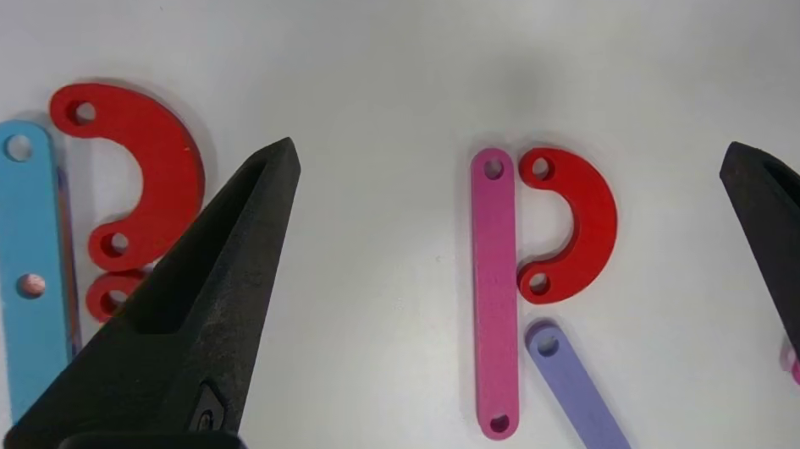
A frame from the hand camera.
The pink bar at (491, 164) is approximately 0.019 meters in width.
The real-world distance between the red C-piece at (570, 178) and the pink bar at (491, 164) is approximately 0.036 meters.
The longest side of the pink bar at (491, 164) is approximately 0.130 meters.
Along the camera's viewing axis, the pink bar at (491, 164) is 0.237 meters out.
